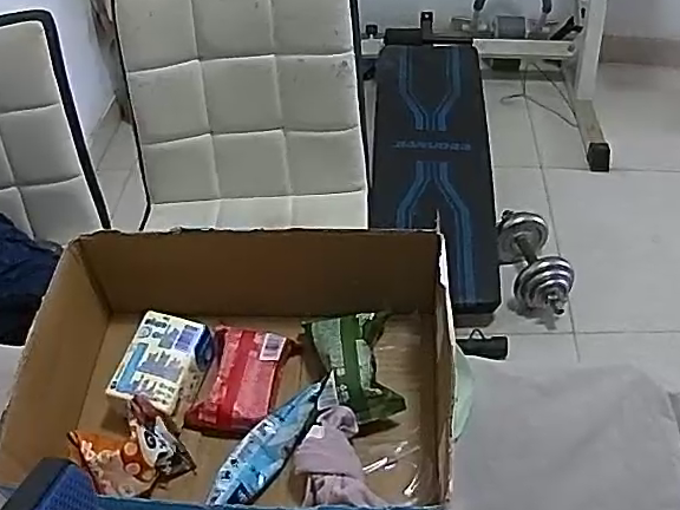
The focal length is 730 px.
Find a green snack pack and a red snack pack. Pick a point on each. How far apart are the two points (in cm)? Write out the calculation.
Green snack pack: at (342, 342), depth ≈ 59.7 cm
Red snack pack: at (237, 391), depth ≈ 58.9 cm
Difference across the image ≈ 9.7 cm
Depth difference = 59.7 − 58.9 = 0.8 cm
Total distance = √(difference across the image² + depth difference²) = √(9.7² + 0.8²) = 9.7 cm
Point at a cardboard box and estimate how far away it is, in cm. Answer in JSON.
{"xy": [270, 279], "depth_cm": 64.4}
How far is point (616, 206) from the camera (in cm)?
186.5
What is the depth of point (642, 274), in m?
1.69
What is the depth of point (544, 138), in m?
2.07
